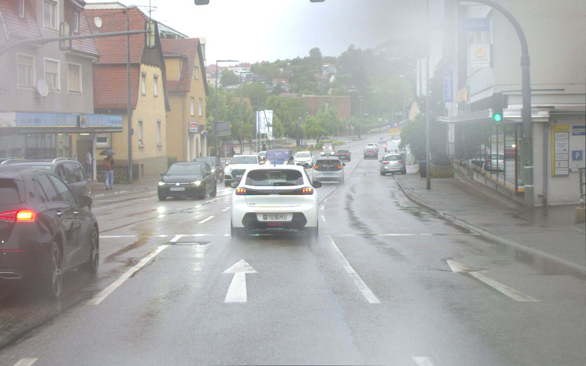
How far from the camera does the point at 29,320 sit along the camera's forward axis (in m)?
10.2

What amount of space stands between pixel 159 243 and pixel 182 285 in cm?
654

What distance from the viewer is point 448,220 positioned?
25.8 m

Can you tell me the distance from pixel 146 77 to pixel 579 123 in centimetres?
3871

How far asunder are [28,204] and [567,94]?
28453 mm

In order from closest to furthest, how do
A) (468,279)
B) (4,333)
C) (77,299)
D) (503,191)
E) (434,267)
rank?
(4,333) → (77,299) → (468,279) → (434,267) → (503,191)

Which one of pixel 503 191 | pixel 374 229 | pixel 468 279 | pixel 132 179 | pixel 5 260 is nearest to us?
pixel 5 260

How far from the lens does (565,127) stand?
95.0 ft

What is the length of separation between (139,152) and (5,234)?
164 ft

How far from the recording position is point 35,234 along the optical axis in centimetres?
1048

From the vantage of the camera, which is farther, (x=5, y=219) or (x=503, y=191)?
(x=503, y=191)

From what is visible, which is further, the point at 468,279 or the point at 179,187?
the point at 179,187

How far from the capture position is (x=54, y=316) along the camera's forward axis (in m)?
10.4

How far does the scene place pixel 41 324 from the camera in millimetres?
10278

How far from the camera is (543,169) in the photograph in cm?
2872

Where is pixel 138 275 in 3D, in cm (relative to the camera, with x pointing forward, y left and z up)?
(1369, 199, -126)

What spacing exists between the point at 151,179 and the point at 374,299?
52496 mm

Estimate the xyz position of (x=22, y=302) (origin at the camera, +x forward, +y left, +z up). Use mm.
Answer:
(10626, 2732, -1245)

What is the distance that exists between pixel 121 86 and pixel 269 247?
46798 millimetres

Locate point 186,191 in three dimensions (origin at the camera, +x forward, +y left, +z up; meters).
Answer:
(40.25, 4.01, -0.48)

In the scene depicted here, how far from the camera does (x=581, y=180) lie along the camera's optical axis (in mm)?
29336

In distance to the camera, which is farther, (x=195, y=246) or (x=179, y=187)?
(x=179, y=187)

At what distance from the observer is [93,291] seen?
11.4m
